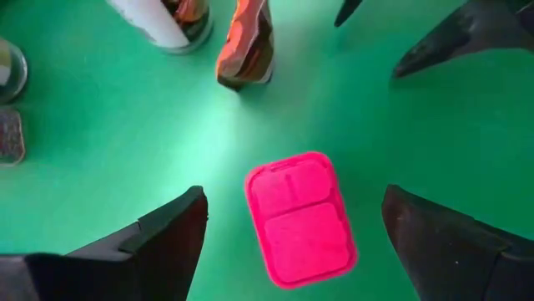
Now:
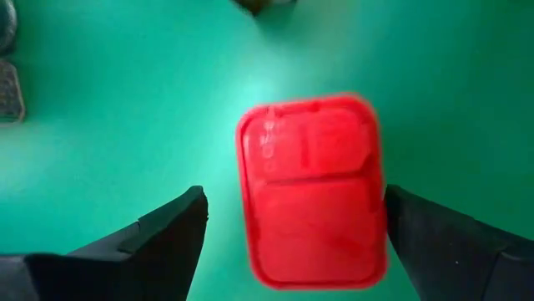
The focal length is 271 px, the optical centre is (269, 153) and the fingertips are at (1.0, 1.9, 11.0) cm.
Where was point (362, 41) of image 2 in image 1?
[314, 115]
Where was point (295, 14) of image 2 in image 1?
[267, 92]
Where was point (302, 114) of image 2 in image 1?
[286, 168]
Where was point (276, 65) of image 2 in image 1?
[253, 128]
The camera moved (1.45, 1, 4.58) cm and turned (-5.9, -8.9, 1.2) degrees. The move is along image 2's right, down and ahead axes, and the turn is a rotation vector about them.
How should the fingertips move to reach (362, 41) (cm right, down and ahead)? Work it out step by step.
In image 1: (314, 115)
Lens distortion: small
With the camera's turn undone = (314, 115) rotated by (5.9, 8.9, -1.2) degrees = (359, 82)
Shift in y = 82 - 41 = 41 px
Pixels from centre = 82 - 153 = -71 px
Depth = (focal length × move down - pixels from centre × move ahead) / shift = (271 × 1 - (-71) × 4.58) / 41 = (271 - (-325.18)) / 41 = 596.18 / 41 = 14.5 cm
Right of the camera = (x - centre x) × depth / focal length = (362 - 269) × 14.5 / 271 = 5.0 cm
Down from the camera = (y - centre y) × depth / focal length = (41 - 153) × 14.5 / 271 = -6.0 cm
From the fingertips = (right, down, depth) - fingertips = (5.0, -6.0, 14.5) - (1.0, 1.9, 11.0) = (4.0, -7.9, 3.5) cm
Between the fingers? no
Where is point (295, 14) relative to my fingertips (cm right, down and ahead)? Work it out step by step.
In image 1: (267, 92)
Lens distortion: small
With the camera's turn undone = (267, 92) rotated by (5.9, 8.9, -1.2) degrees = (308, 61)
Shift in y = 61 - 14 = 47 px
Pixels from centre = 61 - 153 = -92 px
Depth = (focal length × move down - pixels from centre × move ahead) / shift = (271 × 1 - (-92) × 4.58) / 47 = (271 - (-421.36)) / 47 = 692.36 / 47 = 14.7 cm
Right of the camera = (x - centre x) × depth / focal length = (295 - 269) × 14.7 / 271 = 1.4 cm
Down from the camera = (y - centre y) × depth / focal length = (14 - 153) × 14.7 / 271 = -7.5 cm
From the fingertips = (right, down, depth) - fingertips = (1.4, -7.5, 14.7) - (1.0, 1.9, 11.0) = (0.4, -9.4, 3.7) cm
Between the fingers? no
